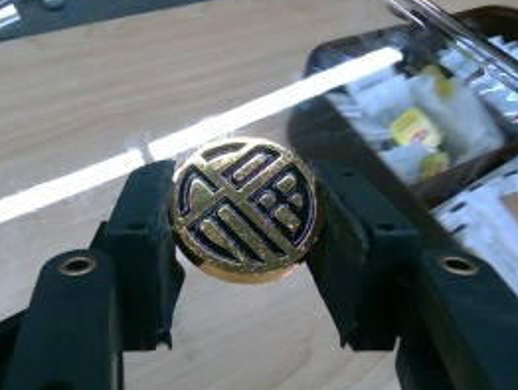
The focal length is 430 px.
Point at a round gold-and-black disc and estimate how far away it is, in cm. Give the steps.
Pixel: (244, 212)
Edges: (245, 139), (245, 282)
Apparent size = 282 - 139 = 143 px
Actual size ≈ 3.5 cm
Distance from the camera = focal length * actual size / apparent size = 430 * 3.5 / 143 = 10.5 cm
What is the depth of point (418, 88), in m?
0.31
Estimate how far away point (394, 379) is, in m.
0.24
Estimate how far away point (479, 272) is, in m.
0.07
